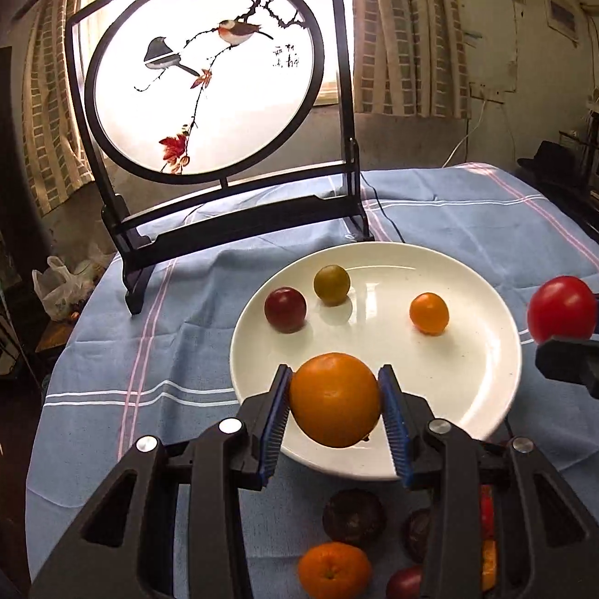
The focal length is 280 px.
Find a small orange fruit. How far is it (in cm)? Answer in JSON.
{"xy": [429, 310], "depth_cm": 24.3}
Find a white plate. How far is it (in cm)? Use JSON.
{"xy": [465, 371], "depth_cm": 22.3}
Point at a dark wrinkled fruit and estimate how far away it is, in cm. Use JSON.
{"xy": [355, 516], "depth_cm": 14.2}
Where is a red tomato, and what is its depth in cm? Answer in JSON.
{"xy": [562, 308], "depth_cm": 7.3}
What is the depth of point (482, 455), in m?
0.066
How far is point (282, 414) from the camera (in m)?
0.095
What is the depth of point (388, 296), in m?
0.298
